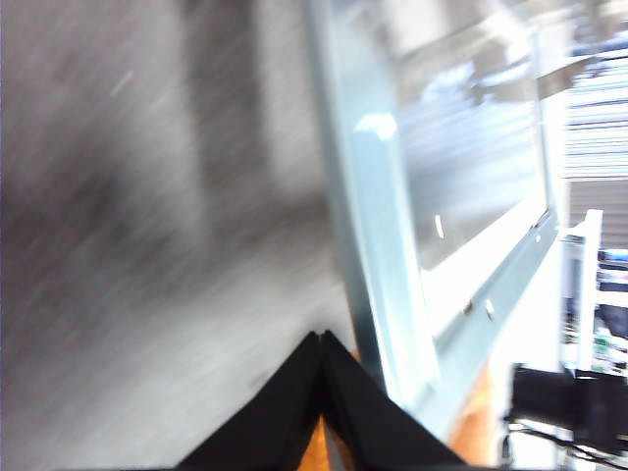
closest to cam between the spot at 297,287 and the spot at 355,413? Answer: spot at 355,413
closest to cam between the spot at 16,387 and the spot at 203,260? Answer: spot at 16,387
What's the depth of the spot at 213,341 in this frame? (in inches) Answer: 6
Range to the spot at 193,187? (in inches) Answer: 5
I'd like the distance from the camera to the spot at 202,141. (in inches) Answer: 5
